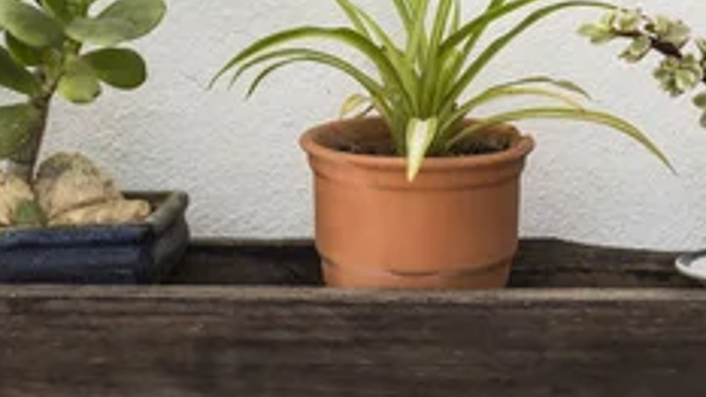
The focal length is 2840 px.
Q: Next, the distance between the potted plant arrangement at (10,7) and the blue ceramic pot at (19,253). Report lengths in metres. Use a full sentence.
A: The distance of the potted plant arrangement at (10,7) from the blue ceramic pot at (19,253) is about 0.13 m.
